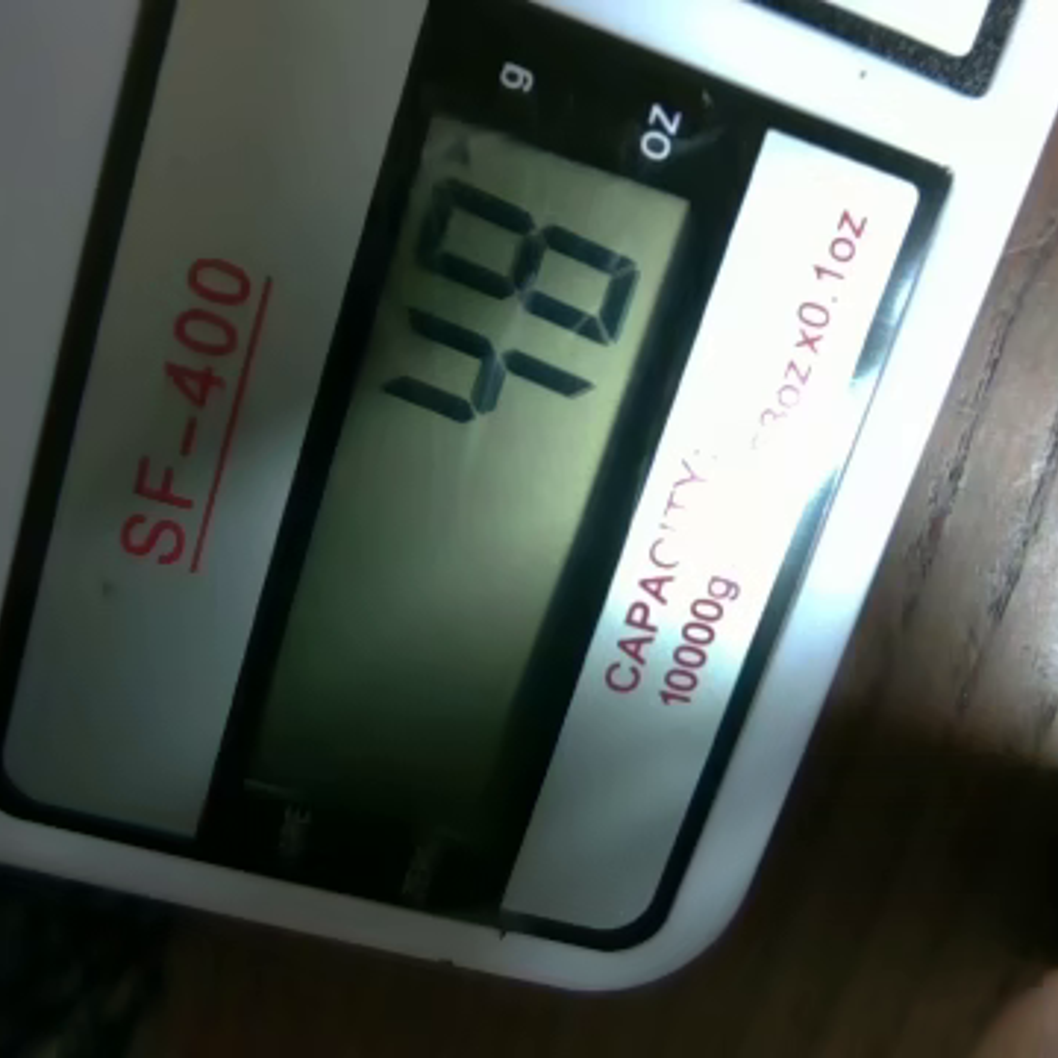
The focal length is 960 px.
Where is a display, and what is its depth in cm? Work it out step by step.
Pixel: (539, 239)
Edges: (371, 812), (561, 160)
Apparent span = √((561 - 371)² + (812 - 160)²) = 679 px
True span ≈ 5.3 cm
Distance from the camera = focal length × true span / apparent span = 960 × 5.3 / 679 = 7.5 cm
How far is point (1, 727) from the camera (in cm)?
7.3
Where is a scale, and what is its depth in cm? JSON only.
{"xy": [321, 357], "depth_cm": 7.0}
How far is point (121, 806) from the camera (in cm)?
7.6
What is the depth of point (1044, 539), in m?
0.09
